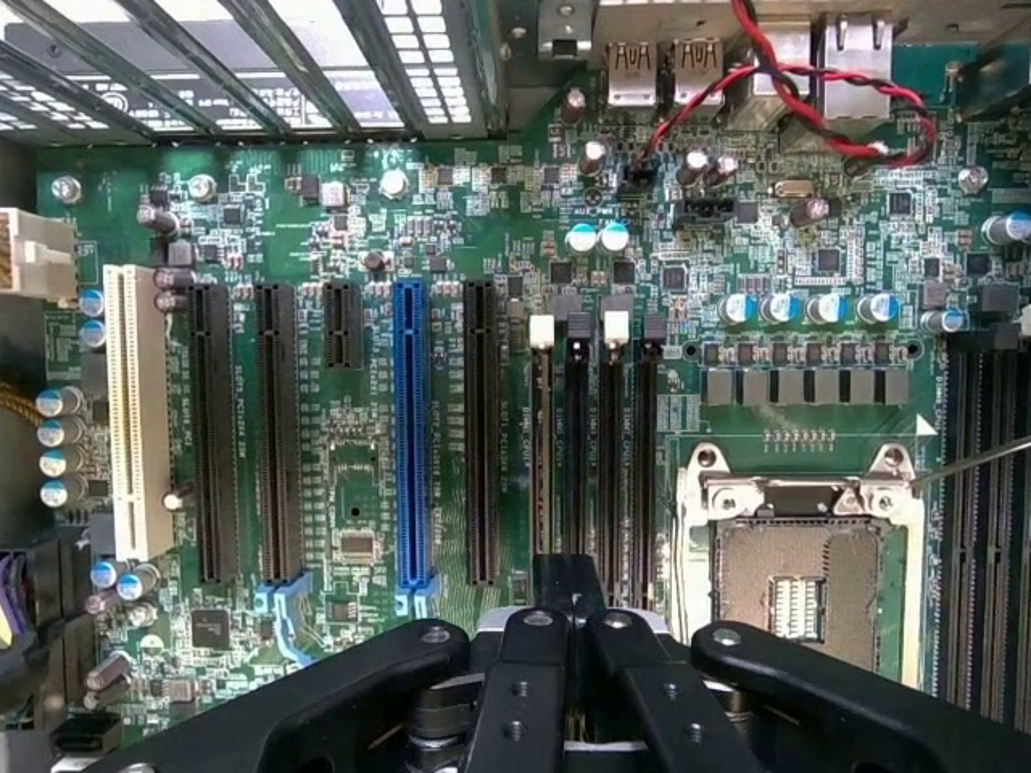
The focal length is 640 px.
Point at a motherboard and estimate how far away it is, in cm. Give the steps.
Position in the image: (377, 374)
Edge pixels: (46, 421), (949, 365)
Span in the image = sqrt((949 - 46)**2 + (421 - 365)**2) = 905 px
Actual span ~ 27.1 cm
Distance = focal length * actual span / span in the image = 640 * 27.1 / 905 = 19.2 cm
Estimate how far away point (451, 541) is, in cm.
19.6
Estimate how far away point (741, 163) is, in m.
0.187
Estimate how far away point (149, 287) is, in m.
0.184
